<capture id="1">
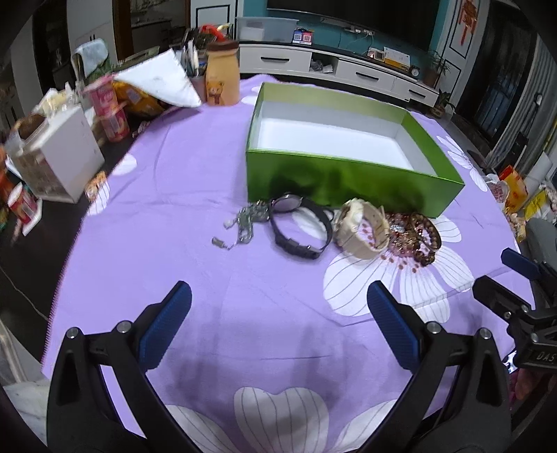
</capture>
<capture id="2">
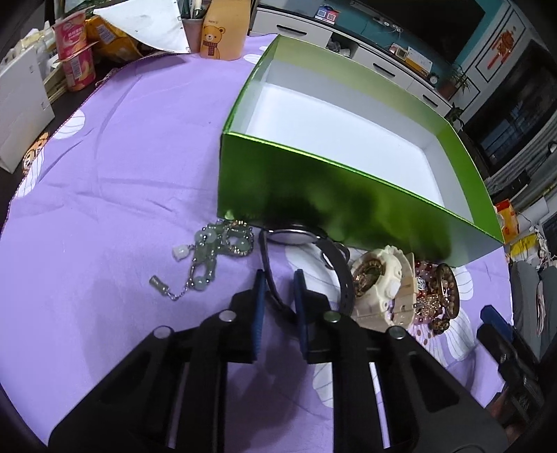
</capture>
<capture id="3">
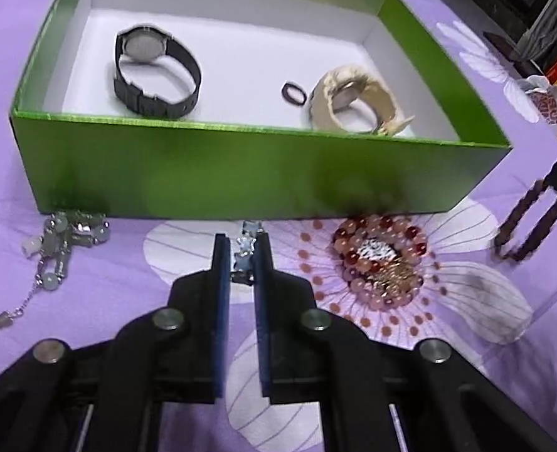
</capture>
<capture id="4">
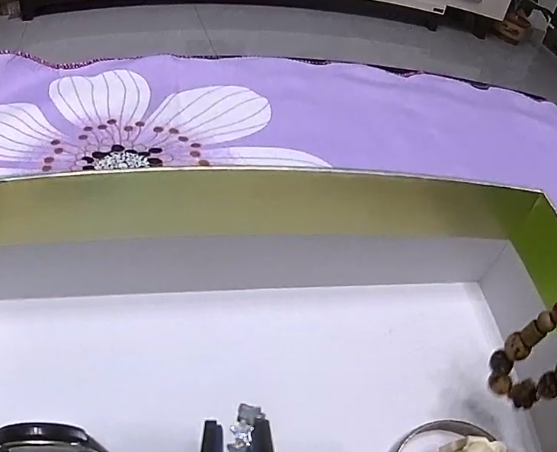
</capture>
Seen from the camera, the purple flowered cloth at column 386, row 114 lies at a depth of 14.3 inches.
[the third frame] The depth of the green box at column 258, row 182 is 7.2 inches.
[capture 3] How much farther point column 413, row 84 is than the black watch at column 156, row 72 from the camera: 1.9 inches.
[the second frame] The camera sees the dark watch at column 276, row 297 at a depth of 4.8 inches.
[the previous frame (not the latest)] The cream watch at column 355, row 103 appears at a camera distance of 11.8 inches.
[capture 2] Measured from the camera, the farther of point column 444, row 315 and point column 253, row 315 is point column 444, row 315.
